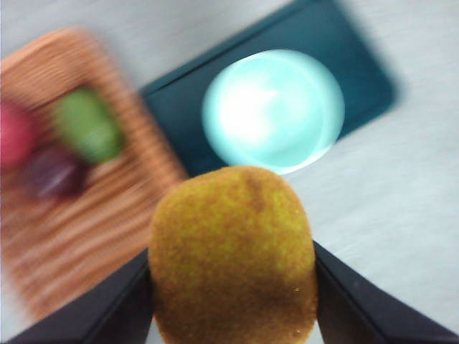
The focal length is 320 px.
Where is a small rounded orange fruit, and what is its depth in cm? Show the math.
Location: (232, 251)
Edge pixels: (148, 255), (314, 255)
Span in the image = 314 - 148 = 166 px
Actual span: about 5.1 cm
Depth = focal length * actual span / span in the image = 320 * 5.1 / 166 = 9.8 cm
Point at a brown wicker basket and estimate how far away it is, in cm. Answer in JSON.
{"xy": [62, 245], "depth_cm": 36.2}
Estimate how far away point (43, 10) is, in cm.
38.7
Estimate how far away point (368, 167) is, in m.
0.363
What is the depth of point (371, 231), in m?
0.356
